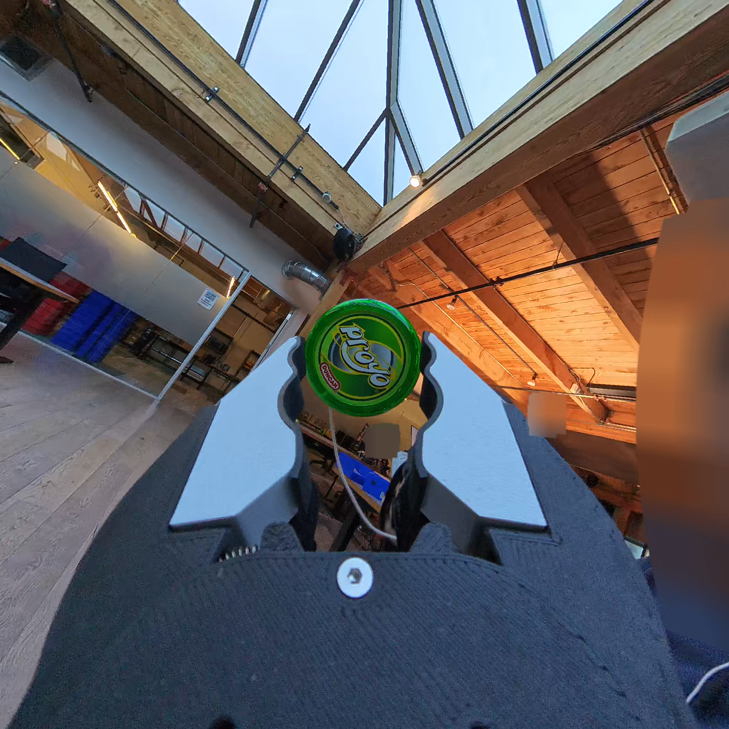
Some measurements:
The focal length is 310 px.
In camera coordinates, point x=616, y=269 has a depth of 9.4 feet.
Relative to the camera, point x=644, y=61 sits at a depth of 4.3 feet.
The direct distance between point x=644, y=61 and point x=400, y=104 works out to 10.6 feet.
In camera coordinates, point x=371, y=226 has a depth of 14.7 feet.
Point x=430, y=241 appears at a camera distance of 11.5 feet.
